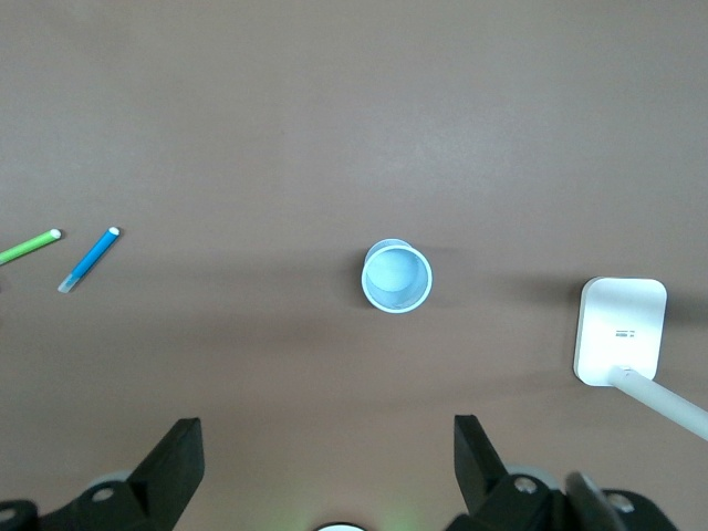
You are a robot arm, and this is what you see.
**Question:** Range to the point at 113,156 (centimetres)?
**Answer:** 62.8 cm

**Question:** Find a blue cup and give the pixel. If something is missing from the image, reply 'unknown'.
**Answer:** 397,278

